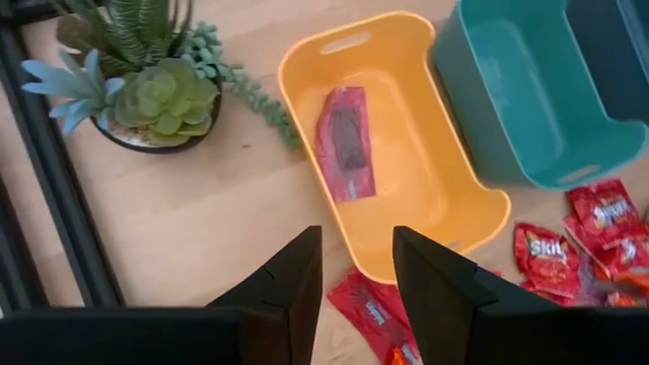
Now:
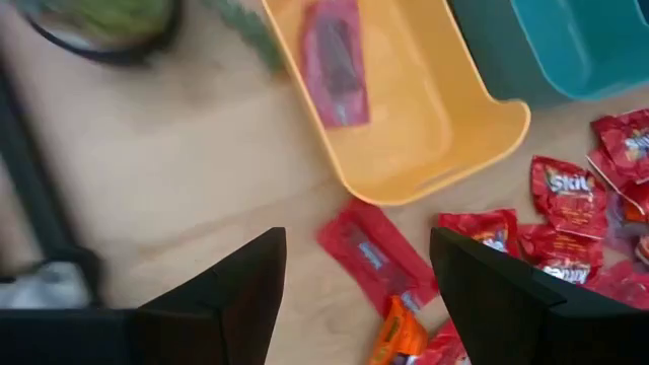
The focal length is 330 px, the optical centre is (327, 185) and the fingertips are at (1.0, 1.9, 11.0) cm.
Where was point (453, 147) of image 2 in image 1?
[449, 219]
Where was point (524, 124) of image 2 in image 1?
[506, 211]
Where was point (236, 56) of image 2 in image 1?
[261, 138]
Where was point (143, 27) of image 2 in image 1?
[190, 132]
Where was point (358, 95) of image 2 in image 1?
[365, 172]
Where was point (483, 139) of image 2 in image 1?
[472, 217]
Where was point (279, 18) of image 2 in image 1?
[295, 104]
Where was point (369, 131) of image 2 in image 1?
[374, 203]
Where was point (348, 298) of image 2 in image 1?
[355, 349]
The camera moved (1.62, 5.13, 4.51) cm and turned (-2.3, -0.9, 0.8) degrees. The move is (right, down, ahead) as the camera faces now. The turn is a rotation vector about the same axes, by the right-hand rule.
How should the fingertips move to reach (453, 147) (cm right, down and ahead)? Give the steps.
Match in image 1: (449, 219)
Lens distortion: small
With the camera's turn undone = (449, 219) rotated by (2.3, 0.9, -0.8) degrees = (455, 204)
Parallax in y = 204 - 147 = 57 px
Pixels from centre = 204 - 185 = 19 px
Depth = (focal length * move down - pixels from centre * move ahead) / parallax = (330 * 5.13 - 19 * 4.51) / 57 = (1692.9 - 85.69) / 57 = 1607.21 / 57 = 28.2 cm
Right of the camera = (x - centre x) * depth / focal length = (453 - 327) * 28.2 / 330 = 10.8 cm
Down from the camera = (y - centre y) * depth / focal length = (147 - 185) * 28.2 / 330 = -3.2 cm
From the fingertips = (right, down, depth) - fingertips = (10.8, -3.2, 28.2) - (1.0, 1.9, 11.0) = (9.8, -5.1, 17.2) cm
Between the fingers? no
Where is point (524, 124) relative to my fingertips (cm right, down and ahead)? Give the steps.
Match in image 1: (506, 211)
Lens distortion: small
With the camera's turn undone = (506, 211) rotated by (2.3, 0.9, -0.8) degrees = (513, 195)
Parallax in y = 195 - 124 = 71 px
Pixels from centre = 195 - 185 = 10 px
Depth = (focal length * move down - pixels from centre * move ahead) / parallax = (330 * 5.13 - 10 * 4.51) / 71 = (1692.9 - 45.1) / 71 = 1647.8 / 71 = 23.2 cm
Right of the camera ≈ 14.1 cm
Down from the camera ≈ -4.4 cm
From the fingertips = (right, down, depth) - fingertips = (14.1, -4.4, 23.2) - (1.0, 1.9, 11.0) = (13.1, -6.3, 12.2) cm
Between the fingers? no
